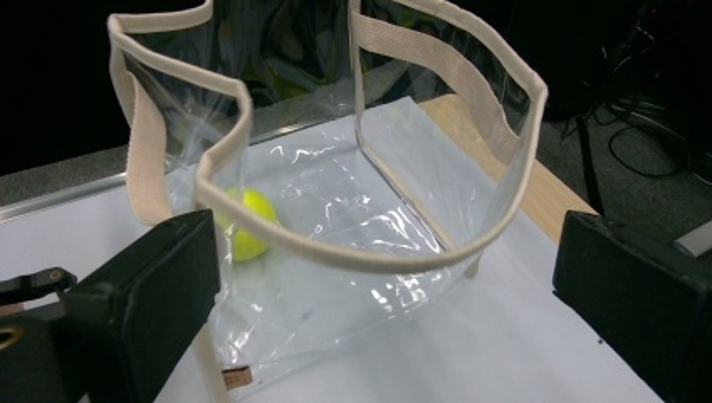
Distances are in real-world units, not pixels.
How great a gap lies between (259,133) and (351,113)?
0.121 m

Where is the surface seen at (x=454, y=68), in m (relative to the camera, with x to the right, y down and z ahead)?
(0.076, -0.102, 0.278)

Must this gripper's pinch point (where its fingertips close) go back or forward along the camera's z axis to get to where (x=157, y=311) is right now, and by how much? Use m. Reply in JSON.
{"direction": "back", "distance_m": 0.048}

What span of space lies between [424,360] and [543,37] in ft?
4.506

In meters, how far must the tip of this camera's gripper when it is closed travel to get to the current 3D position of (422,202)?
0.297

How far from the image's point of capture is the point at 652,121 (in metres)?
1.496

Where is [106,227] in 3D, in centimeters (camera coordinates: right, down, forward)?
(-25.1, 2.7, 36.5)

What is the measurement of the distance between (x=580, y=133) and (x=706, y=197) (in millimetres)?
455

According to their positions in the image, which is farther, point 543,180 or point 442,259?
point 543,180

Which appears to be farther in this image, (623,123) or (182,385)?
(623,123)

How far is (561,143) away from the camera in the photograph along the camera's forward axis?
142.2 cm

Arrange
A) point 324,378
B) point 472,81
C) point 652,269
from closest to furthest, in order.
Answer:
point 652,269, point 472,81, point 324,378

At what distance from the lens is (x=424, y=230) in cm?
38.1

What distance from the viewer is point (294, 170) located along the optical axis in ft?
1.392

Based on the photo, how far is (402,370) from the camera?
0.295m

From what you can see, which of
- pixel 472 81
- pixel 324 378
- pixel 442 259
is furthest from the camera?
pixel 324 378

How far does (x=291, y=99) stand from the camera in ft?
1.260

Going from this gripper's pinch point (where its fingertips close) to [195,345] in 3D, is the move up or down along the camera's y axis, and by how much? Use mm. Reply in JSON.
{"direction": "down", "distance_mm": 74}

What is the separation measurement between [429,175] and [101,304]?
1.303 feet

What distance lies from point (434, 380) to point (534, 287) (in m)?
0.135

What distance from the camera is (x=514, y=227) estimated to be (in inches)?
15.31

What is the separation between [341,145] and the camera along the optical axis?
453 mm

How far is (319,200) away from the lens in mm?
400

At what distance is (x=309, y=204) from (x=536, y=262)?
239mm

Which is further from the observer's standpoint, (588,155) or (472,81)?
(588,155)

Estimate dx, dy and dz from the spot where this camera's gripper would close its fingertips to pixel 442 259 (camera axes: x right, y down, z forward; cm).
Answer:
(2.1, 1.4, 1.4)

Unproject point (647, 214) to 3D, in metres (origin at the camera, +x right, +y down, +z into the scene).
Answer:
(0.984, 0.044, 1.220)
